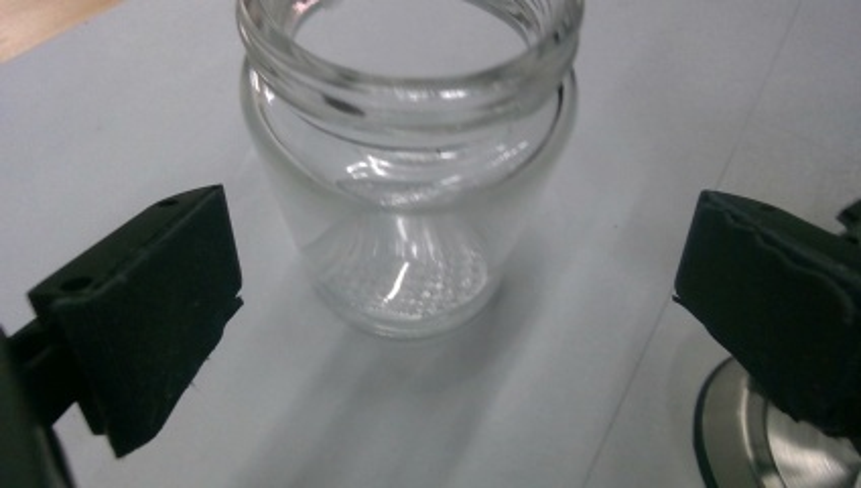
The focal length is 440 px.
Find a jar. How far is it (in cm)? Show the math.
Location: (411, 155)
Edge pixels: (269, 168), (551, 168)
Span in pixels = 551 - 269 = 282 px
Physical span ~ 11.8 cm
Distance from the camera = focal length * physical span / span in pixels = 440 * 11.8 / 282 = 18.4 cm
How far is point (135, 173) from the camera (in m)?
0.18
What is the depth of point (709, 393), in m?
0.14
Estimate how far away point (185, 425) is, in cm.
13.3
